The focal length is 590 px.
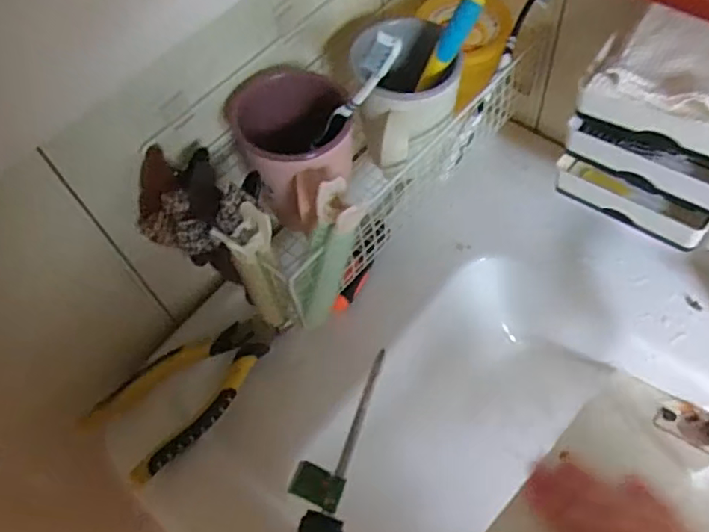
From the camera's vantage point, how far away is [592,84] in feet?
1.255

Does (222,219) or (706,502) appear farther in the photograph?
(706,502)

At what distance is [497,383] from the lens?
552 mm

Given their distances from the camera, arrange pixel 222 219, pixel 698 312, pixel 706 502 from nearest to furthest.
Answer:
pixel 222 219 < pixel 706 502 < pixel 698 312

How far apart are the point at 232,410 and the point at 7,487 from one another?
12.92 inches

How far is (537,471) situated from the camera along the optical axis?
0.442 m

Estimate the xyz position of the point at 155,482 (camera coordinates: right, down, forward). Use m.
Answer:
(-0.141, 0.153, 0.424)

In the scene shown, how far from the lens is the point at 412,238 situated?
1.733 feet

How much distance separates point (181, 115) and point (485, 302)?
313 mm

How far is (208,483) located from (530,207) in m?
0.374

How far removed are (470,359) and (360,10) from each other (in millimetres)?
321

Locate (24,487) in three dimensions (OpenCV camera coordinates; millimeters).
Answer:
(-352, 236, 645)

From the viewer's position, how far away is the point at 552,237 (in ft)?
1.804

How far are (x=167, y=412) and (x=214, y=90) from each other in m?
0.241

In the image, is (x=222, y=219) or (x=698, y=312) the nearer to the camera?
(x=222, y=219)

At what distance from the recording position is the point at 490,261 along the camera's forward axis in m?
0.541

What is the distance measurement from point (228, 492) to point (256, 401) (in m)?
0.070

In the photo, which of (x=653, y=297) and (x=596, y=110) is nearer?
(x=596, y=110)

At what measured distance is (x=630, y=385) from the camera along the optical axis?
1.649 ft

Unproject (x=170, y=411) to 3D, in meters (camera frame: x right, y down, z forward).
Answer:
(-0.140, 0.111, 0.455)

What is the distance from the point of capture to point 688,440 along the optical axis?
1.511 ft

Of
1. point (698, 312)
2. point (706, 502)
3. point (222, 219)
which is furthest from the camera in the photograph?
point (698, 312)

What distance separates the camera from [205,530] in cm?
44.3
